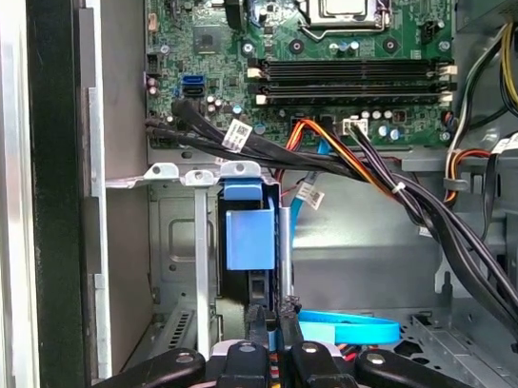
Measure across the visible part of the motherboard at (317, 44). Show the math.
True span: about 24.3 cm
Opposite edges: (147, 44), (450, 44)
Apparent span = 450 - 147 = 303 px
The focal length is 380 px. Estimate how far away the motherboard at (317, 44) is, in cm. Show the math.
Distance from the camera = focal length * true span / apparent span = 380 * 24.3 / 303 = 30.5 cm
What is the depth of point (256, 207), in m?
0.17
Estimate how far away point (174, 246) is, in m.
0.32
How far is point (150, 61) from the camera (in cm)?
29.7
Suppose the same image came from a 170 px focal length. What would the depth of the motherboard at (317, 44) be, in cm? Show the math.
Distance from the camera = focal length * true span / apparent span = 170 * 24.3 / 303 = 13.6 cm
